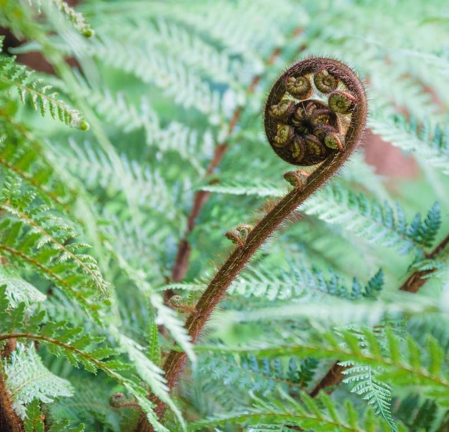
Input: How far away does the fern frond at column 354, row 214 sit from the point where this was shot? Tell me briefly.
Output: Its depth is about 56.3 cm.
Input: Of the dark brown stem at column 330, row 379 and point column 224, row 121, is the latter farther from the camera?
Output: yep
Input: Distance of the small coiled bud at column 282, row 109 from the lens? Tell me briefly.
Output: 43.9 cm or so.
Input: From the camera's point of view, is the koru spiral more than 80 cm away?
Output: nope
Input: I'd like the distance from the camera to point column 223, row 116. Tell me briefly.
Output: Maybe 73.7 cm.
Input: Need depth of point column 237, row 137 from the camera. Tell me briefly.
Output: It's about 70.9 cm away.
